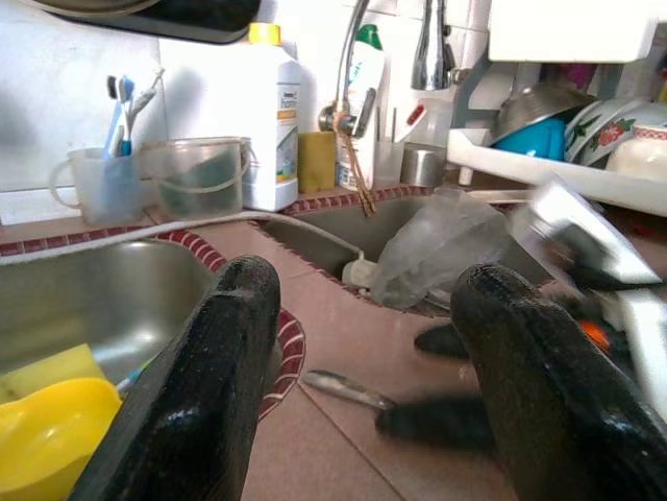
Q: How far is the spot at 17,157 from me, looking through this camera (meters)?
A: Roughly 0.46 meters
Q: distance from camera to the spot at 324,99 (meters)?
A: Roughly 0.67 meters
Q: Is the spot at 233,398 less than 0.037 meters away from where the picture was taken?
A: No
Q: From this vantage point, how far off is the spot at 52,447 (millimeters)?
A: Roughly 359 millimeters
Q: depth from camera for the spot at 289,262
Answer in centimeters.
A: Roughly 42 centimeters
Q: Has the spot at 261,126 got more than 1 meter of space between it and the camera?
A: No
